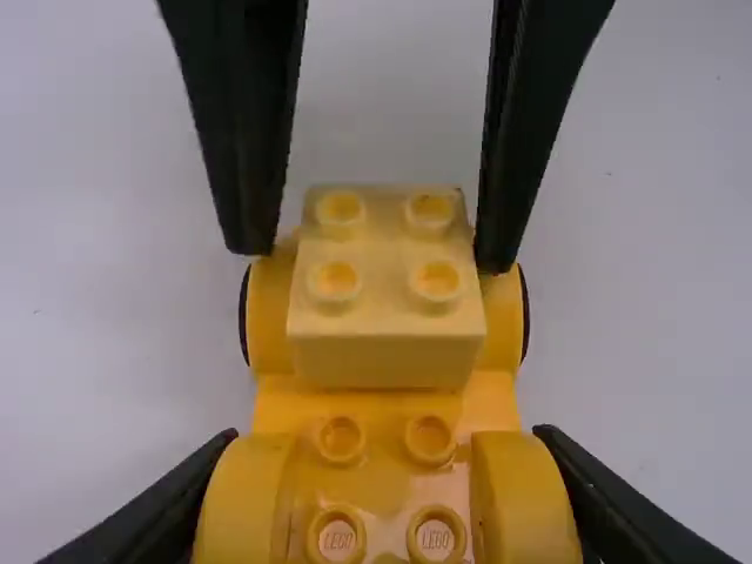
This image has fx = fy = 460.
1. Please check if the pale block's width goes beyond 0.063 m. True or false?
False
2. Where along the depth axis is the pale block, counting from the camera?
0.078 m
